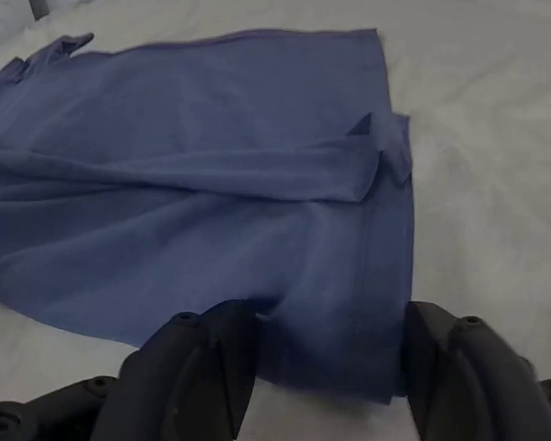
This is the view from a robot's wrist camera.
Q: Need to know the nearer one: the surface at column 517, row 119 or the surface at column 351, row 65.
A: Going with the surface at column 517, row 119.
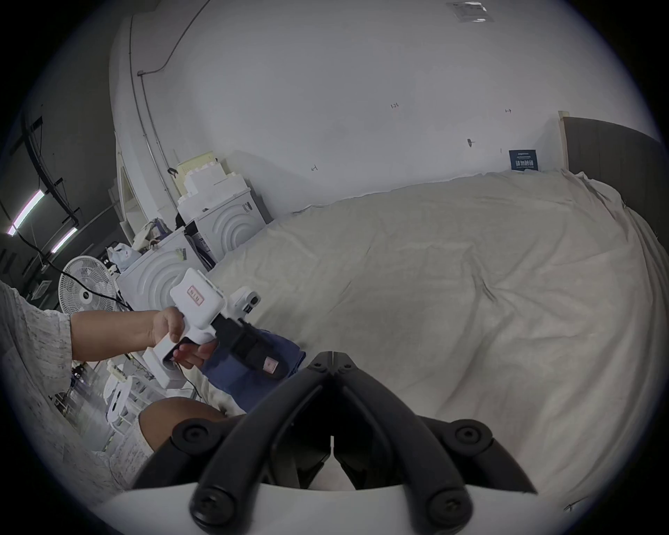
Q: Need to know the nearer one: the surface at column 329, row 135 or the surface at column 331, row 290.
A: Going with the surface at column 331, row 290.
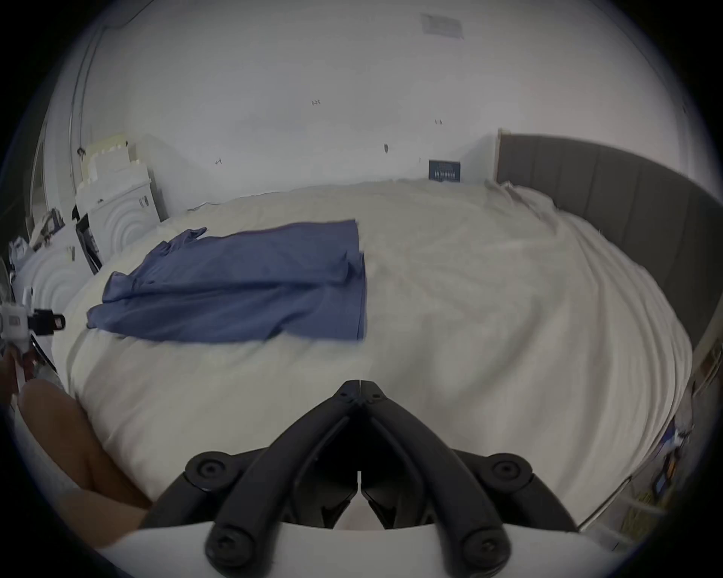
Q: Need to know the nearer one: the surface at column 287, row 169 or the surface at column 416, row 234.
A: Going with the surface at column 416, row 234.
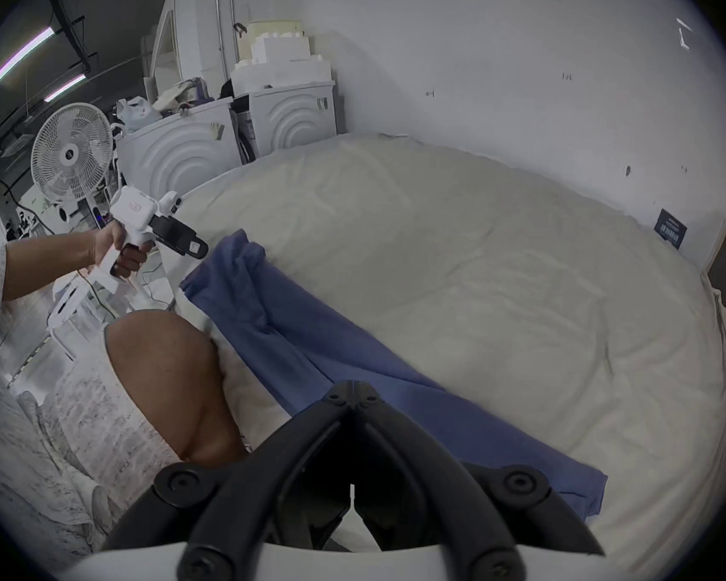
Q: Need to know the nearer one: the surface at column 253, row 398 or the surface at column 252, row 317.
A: Going with the surface at column 253, row 398.
